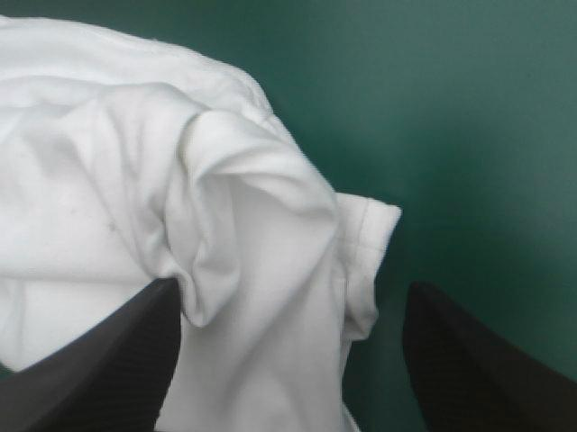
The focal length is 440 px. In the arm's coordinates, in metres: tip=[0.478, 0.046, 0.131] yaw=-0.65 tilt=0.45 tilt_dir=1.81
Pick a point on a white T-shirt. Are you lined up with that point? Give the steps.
White T-shirt: pixel (151, 166)
Going straight down, the gripper lands at: (301, 303)
Offset right in the image ≈ -0.036 m
Offset up in the image ≈ 0.039 m
Image right, in the arm's axes = (cos(yaw), sin(yaw)) = (cos(-0.65), sin(-0.65)) = (0.796, -0.605)
Image up, in the arm's axes = (-sin(yaw), cos(yaw)) = (0.605, 0.796)
Move = offset right × image right + offset up × image up = -0.036 × (0.796, -0.605) + 0.039 × (0.605, 0.796) = (-0.005, 0.053) m
New position = tip + move = (0.478, 0.046) + (-0.005, 0.053) = (0.473, 0.099) m
Distance to move = √((-0.005)² + 0.053²) = 0.053 m
Lined up (within 0.02 m)? 0.053 ≥ 0.02, so no
